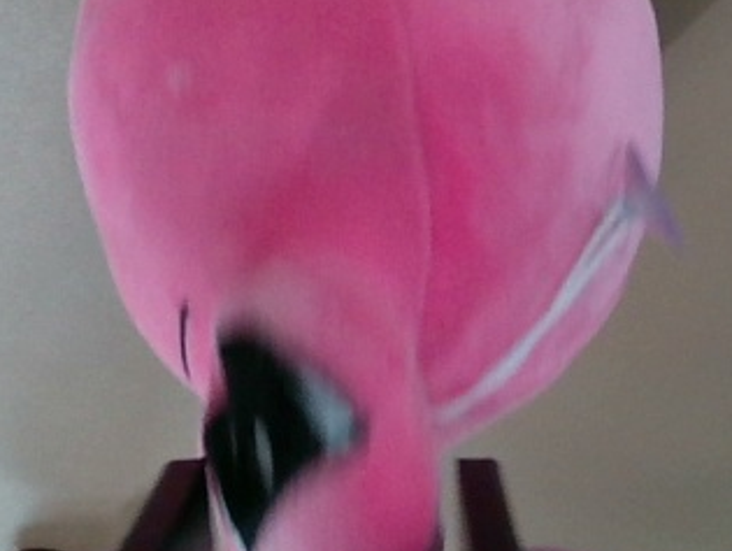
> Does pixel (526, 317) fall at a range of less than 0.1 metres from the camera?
No.
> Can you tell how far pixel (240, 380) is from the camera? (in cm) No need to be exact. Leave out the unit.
14
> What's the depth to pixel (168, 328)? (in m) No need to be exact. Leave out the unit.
0.16
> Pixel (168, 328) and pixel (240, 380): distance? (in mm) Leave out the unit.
24
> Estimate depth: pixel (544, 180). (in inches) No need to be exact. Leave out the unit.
6
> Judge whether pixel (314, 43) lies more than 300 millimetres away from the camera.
No.
